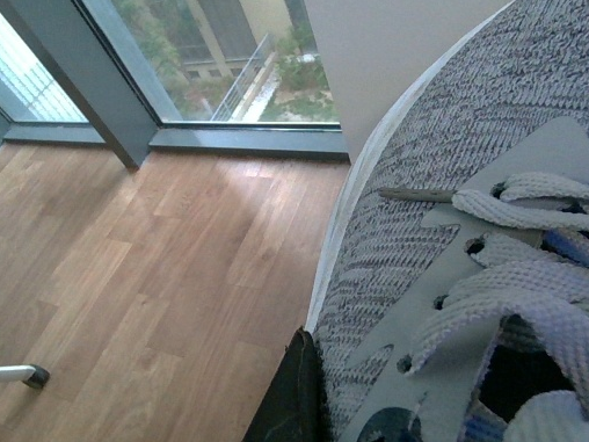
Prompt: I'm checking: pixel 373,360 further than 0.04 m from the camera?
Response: yes

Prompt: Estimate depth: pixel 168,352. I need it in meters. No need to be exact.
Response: It's 0.93 m away.

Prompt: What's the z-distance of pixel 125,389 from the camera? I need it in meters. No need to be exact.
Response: About 0.91 m.

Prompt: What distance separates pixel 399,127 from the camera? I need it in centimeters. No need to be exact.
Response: About 12 cm.

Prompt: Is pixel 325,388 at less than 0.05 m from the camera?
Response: no

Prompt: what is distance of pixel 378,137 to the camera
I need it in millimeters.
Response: About 148 mm.

